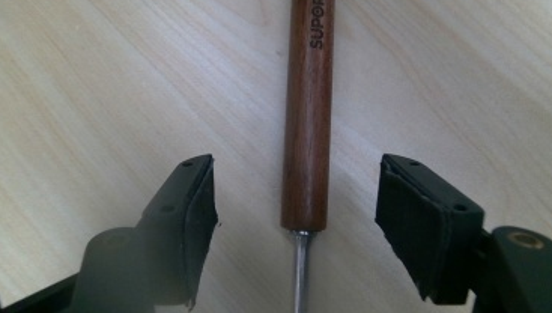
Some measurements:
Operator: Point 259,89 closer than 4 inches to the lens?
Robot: No.
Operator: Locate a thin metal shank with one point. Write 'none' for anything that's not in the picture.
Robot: 298,286
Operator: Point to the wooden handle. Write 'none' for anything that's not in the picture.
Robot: 309,106
